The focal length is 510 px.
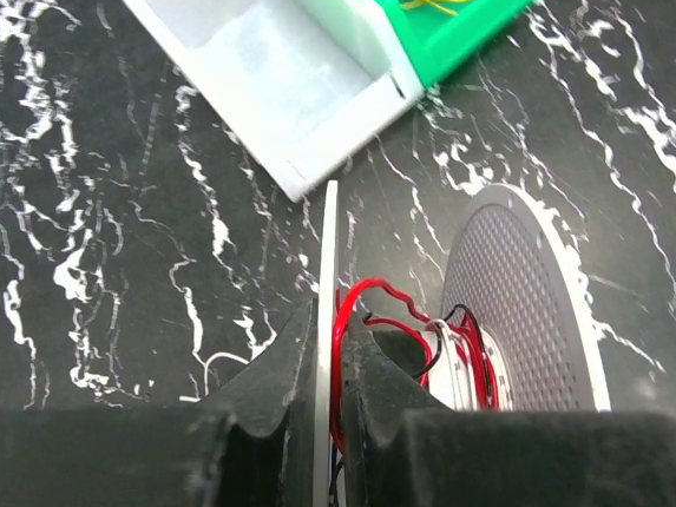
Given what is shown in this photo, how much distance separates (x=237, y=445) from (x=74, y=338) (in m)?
0.399

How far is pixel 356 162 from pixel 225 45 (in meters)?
0.153

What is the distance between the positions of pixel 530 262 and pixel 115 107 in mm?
390

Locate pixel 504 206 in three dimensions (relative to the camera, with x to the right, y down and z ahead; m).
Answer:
(0.054, -0.015, 0.165)

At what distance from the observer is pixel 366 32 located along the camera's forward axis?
0.343m

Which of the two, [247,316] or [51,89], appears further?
[51,89]

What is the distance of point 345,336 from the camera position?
123mm

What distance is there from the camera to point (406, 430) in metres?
0.035

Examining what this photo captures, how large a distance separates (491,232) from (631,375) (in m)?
0.218

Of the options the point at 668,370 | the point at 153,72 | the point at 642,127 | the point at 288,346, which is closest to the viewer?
the point at 288,346

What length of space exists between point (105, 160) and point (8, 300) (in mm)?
135

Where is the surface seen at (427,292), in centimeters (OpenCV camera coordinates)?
(6.2, 2.7, 35.4)

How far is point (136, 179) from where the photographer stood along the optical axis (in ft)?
1.340

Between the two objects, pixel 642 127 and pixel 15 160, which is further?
pixel 15 160

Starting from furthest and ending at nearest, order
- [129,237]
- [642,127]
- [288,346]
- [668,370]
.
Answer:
[129,237] > [642,127] > [668,370] > [288,346]

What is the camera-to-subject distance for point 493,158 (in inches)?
14.47

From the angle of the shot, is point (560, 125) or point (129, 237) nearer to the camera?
point (560, 125)

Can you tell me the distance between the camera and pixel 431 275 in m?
0.356

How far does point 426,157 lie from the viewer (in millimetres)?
376

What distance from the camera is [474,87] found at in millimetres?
382

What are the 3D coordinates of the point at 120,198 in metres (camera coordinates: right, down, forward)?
(-0.173, -0.044, 0.406)

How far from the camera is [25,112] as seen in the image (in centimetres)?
43.9
